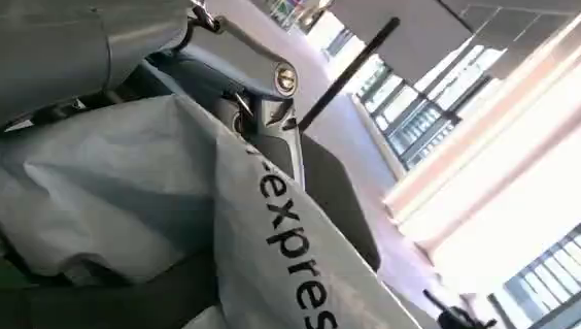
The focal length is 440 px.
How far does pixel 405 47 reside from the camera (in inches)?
27.78

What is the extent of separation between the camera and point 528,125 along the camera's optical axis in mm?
1379

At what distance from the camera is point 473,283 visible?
1.469 meters

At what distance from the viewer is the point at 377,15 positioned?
0.710 m

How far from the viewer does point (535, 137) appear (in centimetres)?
139.0

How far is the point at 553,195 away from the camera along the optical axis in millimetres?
1398

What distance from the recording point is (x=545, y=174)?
4.566 feet

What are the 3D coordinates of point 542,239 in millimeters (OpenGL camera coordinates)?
(786, -237, -1422)

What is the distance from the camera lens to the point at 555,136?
54.86 inches

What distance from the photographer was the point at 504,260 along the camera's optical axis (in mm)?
1445
